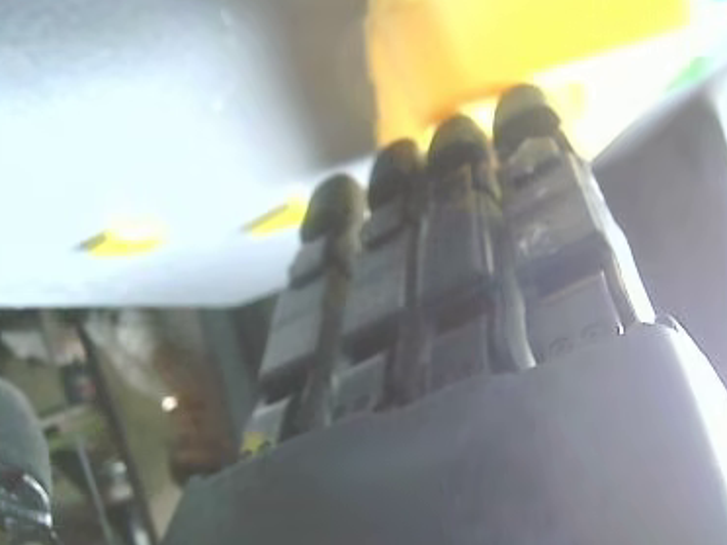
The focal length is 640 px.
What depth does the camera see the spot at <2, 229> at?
0.296 m
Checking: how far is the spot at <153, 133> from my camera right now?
0.264 m
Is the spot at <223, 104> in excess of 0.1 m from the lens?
yes
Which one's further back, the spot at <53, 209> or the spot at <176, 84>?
the spot at <53, 209>
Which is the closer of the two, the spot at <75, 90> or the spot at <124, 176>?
the spot at <75, 90>
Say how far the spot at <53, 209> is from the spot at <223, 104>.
0.100 m
